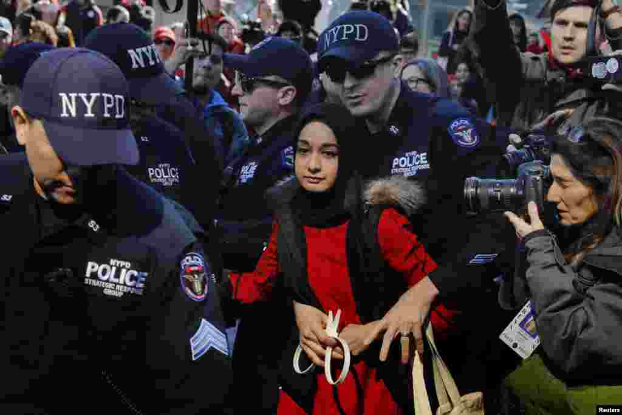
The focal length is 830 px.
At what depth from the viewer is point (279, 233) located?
3674mm

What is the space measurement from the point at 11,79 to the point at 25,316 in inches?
112

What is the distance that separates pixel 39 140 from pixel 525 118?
3258 millimetres

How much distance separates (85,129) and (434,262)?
181 centimetres

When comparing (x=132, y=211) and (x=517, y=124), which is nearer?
(x=132, y=211)

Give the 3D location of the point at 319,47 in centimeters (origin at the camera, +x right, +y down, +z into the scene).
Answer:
(4, -85, 444)

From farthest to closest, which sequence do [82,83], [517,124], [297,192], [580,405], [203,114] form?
[203,114] → [517,124] → [297,192] → [580,405] → [82,83]

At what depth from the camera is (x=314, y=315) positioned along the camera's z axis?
11.6ft

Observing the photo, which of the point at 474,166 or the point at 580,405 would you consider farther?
the point at 474,166

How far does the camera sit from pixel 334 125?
12.0 feet

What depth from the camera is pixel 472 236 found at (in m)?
3.71

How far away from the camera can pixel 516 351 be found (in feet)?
11.3

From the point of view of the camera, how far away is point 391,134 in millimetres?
4078

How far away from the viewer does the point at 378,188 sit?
11.6ft

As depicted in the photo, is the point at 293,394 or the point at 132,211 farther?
the point at 293,394

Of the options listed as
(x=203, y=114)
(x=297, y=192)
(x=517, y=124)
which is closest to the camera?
(x=297, y=192)

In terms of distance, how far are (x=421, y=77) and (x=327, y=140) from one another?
327cm

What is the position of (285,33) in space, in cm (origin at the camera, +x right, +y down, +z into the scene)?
(-25, -173, 826)

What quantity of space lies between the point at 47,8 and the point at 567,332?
27.0 ft

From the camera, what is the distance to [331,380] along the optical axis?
3.30m

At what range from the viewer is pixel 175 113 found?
16.9 feet

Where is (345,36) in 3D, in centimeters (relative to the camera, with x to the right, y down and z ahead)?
(17, -86, 420)

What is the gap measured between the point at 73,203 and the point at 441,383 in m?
1.66
